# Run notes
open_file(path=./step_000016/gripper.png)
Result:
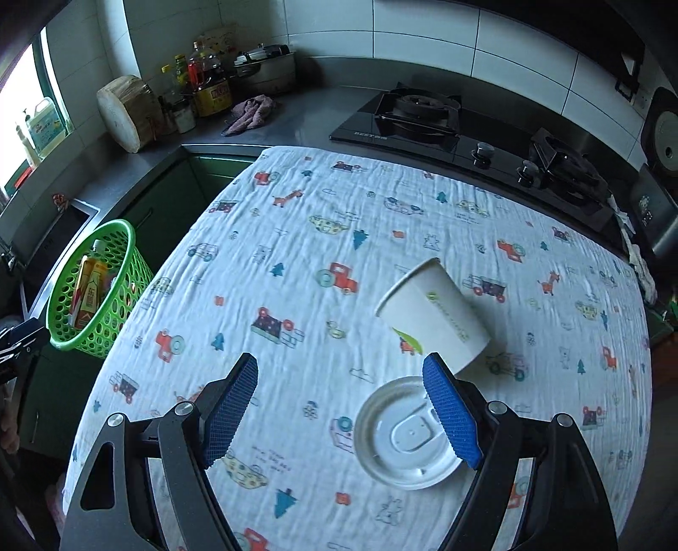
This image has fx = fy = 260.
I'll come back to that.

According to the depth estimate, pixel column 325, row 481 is 172 millimeters from the camera.
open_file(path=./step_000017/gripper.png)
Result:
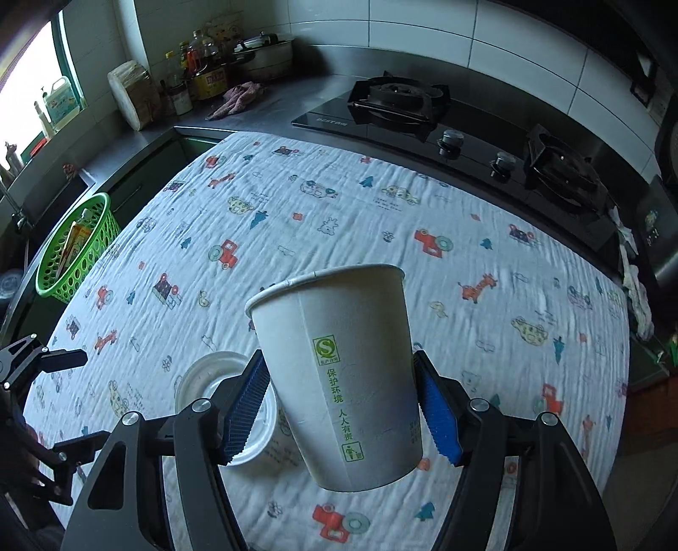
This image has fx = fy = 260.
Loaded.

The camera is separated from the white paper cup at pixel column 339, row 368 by 83 millimeters.
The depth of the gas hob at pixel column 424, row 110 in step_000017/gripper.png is 442 millimeters.
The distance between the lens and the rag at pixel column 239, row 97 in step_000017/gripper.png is 524 millimeters.
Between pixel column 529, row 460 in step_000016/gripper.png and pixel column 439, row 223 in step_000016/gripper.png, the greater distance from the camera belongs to pixel column 439, row 223 in step_000016/gripper.png.
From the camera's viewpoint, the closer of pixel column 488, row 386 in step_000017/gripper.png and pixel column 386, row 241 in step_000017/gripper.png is pixel column 488, row 386 in step_000017/gripper.png.
